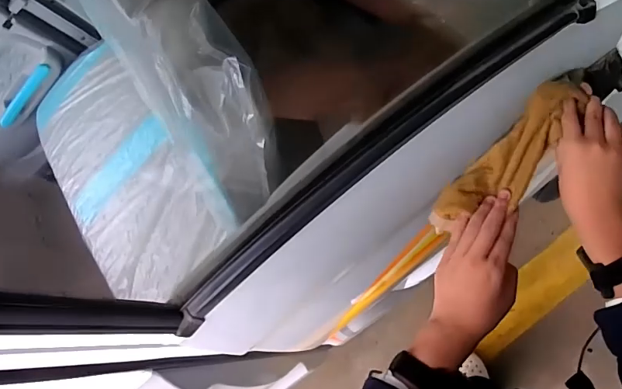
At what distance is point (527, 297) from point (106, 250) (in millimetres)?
1089

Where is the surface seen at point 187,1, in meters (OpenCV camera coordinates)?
(-0.132, -0.218, 0.482)

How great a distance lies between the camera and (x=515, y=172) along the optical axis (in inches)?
18.41

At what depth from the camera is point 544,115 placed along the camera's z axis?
432 millimetres

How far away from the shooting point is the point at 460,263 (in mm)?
452

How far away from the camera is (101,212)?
1018 mm

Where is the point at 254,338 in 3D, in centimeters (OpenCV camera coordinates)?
(-7.0, 17.3, 55.9)

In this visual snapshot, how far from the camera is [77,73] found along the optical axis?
116.5cm

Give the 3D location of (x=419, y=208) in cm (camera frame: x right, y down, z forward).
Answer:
(13.1, 1.5, 57.6)

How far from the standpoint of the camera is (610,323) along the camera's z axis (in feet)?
1.253

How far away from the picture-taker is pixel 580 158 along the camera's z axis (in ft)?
1.312

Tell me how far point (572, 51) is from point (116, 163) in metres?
0.930

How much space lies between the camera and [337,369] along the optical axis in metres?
1.388

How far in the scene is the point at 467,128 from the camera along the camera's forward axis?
0.544 m

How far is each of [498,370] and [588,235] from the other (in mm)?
970
